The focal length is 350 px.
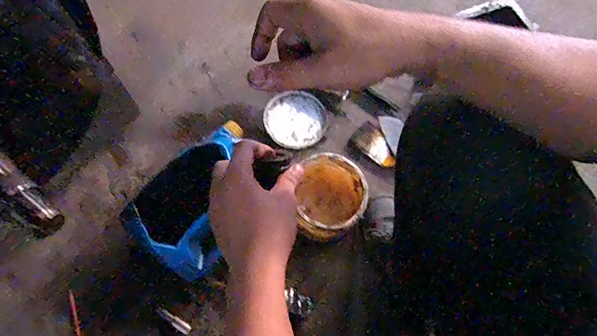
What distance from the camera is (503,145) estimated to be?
35.3 cm

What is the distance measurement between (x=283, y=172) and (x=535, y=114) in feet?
0.789

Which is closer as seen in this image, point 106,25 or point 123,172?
point 123,172

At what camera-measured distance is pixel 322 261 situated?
0.740 meters

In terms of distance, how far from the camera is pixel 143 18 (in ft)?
3.144

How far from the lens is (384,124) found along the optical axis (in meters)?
0.861

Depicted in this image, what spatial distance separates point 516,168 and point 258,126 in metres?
0.597

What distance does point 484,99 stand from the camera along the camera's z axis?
1.096ft

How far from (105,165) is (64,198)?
103mm

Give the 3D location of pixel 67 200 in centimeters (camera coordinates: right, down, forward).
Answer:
(-48.3, 6.8, 74.1)

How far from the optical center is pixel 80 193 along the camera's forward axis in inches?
29.88

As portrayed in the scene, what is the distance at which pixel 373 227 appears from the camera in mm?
736

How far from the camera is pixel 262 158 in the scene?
35.6 cm

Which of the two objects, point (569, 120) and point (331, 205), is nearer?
point (569, 120)

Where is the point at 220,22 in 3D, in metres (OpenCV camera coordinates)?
(-0.223, -0.417, 1.016)

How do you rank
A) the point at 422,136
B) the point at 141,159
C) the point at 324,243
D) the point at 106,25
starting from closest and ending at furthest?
the point at 422,136
the point at 324,243
the point at 141,159
the point at 106,25

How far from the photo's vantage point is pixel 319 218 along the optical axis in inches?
29.84

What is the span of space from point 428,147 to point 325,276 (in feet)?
1.402

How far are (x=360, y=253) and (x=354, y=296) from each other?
8.6cm

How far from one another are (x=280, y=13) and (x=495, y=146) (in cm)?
24.7

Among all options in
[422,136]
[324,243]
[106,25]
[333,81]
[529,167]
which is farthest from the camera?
[106,25]

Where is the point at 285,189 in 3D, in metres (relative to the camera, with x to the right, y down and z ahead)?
(-0.013, 0.022, 0.353)

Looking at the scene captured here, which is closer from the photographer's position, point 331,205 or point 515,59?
point 515,59
